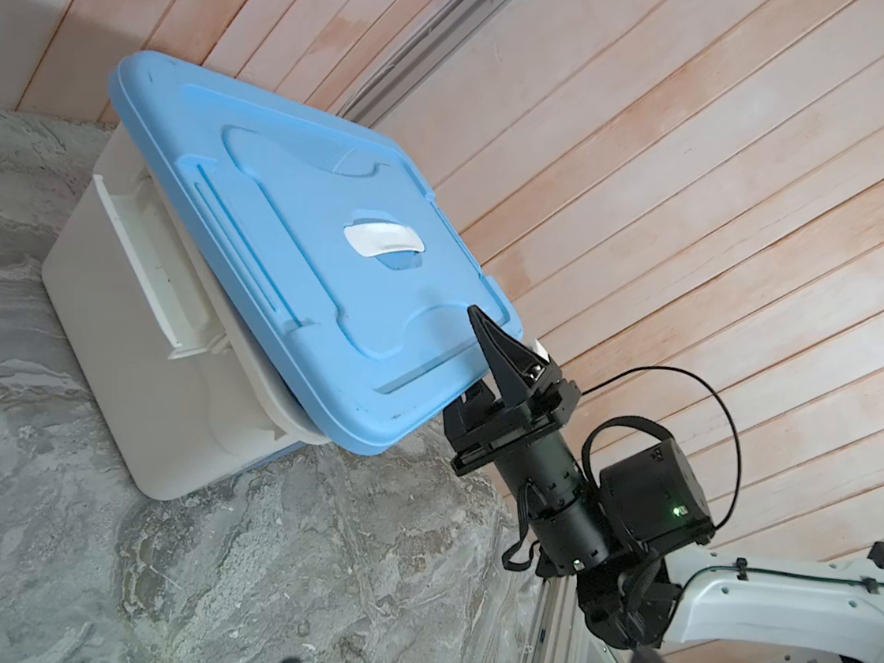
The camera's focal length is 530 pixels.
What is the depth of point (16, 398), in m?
0.336
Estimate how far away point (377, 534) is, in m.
0.556
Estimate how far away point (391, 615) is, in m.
0.521
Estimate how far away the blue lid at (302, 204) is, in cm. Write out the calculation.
Actual size ≈ 24.5 cm
Edges: (211, 71), (442, 407)
Size in pixels = √((442 - 211)² + (407 - 71)²) = 408 px
Distance from the camera = focal length · actual size / size in pixels = 530 · 24.5 / 408 = 31.8 cm
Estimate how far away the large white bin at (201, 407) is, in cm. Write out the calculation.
Actual size ≈ 19.4 cm
Edges: (71, 215), (238, 471)
Size in pixels = √((238 - 71)² + (471 - 215)²) = 306 px
Distance from the camera = focal length · actual size / size in pixels = 530 · 19.4 / 306 = 33.6 cm
